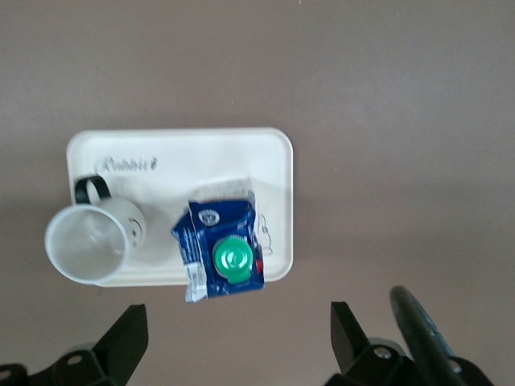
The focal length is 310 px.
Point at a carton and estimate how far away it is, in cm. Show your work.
Pixel: (221, 251)
Edge pixels: (181, 254), (255, 239)
Apparent span = √((255 - 181)² + (254 - 239)²) = 76 px
True span ≈ 6.5 cm
Distance from the camera = focal length · true span / apparent span = 310 · 6.5 / 76 = 26.5 cm
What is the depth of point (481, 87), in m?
0.442
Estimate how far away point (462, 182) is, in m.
0.464
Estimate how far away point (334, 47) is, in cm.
42.4
